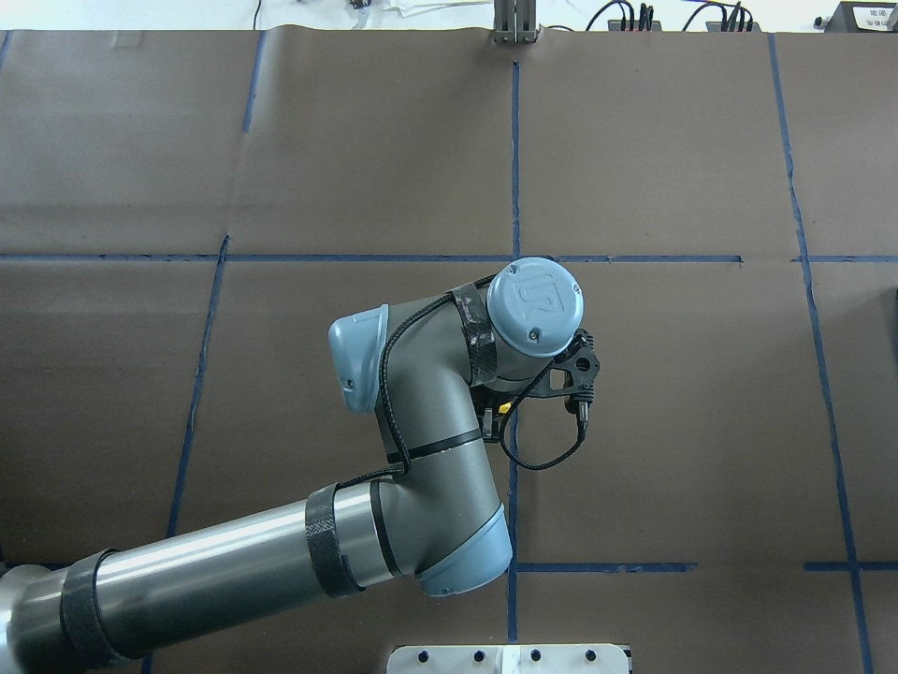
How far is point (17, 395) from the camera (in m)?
0.82
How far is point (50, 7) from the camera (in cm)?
118.9
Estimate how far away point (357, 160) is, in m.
0.95
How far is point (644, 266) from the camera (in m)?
0.90
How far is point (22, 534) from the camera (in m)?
0.76
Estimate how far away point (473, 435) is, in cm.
49.8
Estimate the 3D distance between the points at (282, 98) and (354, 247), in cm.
28.1
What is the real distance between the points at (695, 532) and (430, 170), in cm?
60.5
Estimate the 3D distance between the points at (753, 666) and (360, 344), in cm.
57.1
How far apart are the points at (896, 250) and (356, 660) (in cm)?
86.3
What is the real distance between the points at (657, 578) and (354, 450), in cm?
39.1
